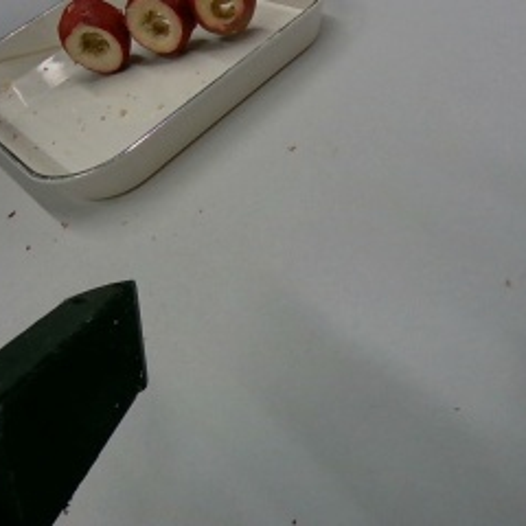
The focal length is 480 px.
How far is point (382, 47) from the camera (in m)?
0.199
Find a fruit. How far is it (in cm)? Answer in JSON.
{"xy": [93, 23], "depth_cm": 20.7}
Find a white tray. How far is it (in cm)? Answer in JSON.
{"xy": [82, 130], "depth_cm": 20.7}
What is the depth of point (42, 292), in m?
0.160
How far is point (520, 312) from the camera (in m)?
0.120
